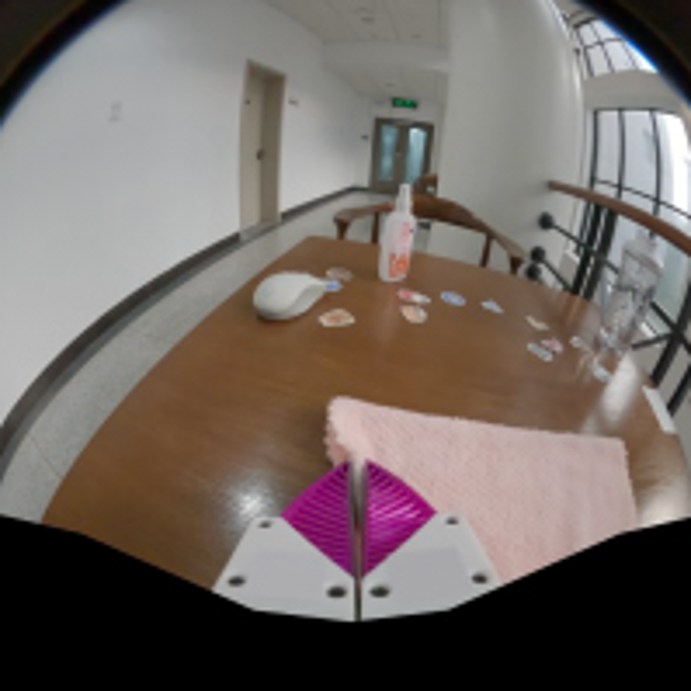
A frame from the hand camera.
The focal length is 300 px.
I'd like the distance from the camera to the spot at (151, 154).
Around 1469 mm.
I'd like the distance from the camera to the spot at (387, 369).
Around 295 mm.
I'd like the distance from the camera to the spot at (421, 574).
Around 65 mm.
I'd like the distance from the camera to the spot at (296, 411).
Around 244 mm.
